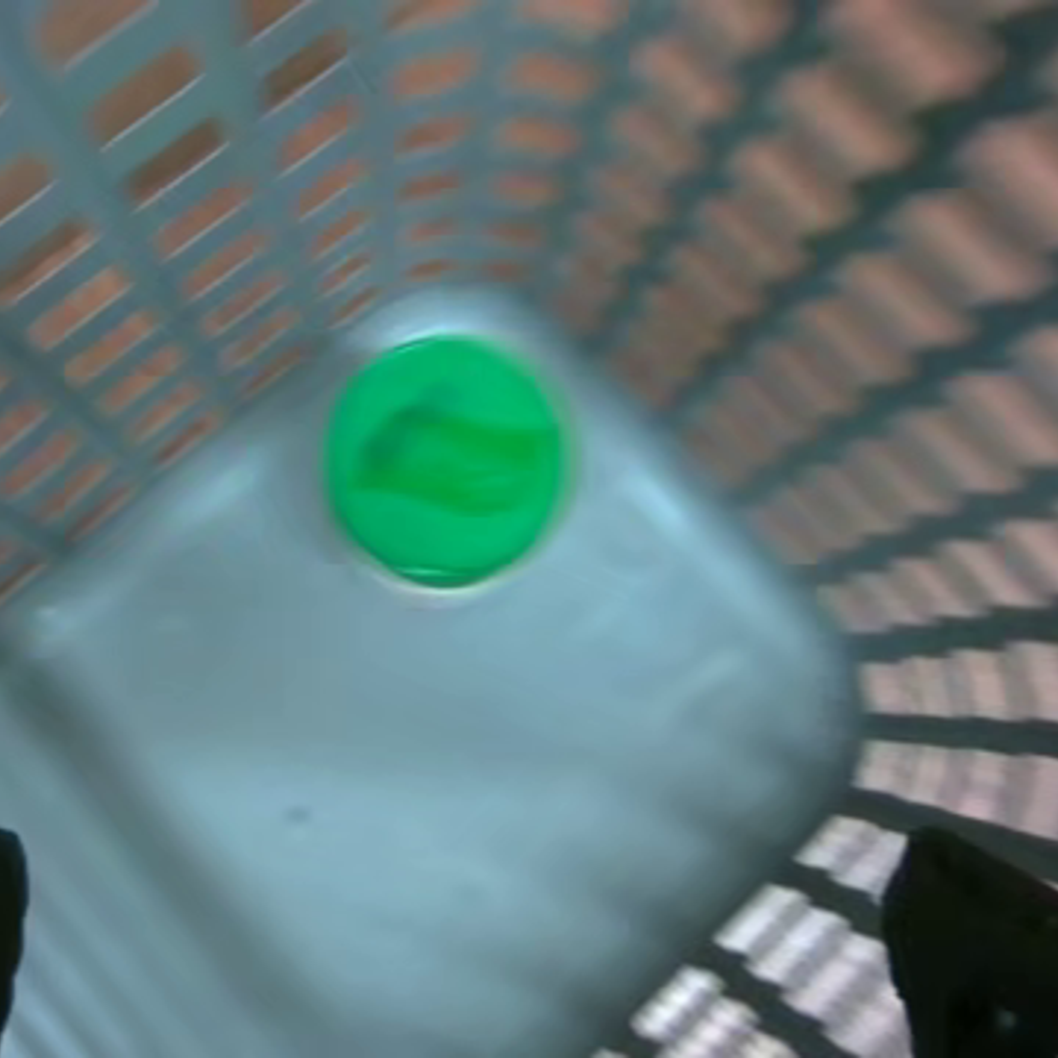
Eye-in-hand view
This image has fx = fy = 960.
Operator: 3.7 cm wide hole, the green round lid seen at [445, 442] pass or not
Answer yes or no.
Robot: no
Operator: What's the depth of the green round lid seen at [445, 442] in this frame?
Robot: 26.1 cm
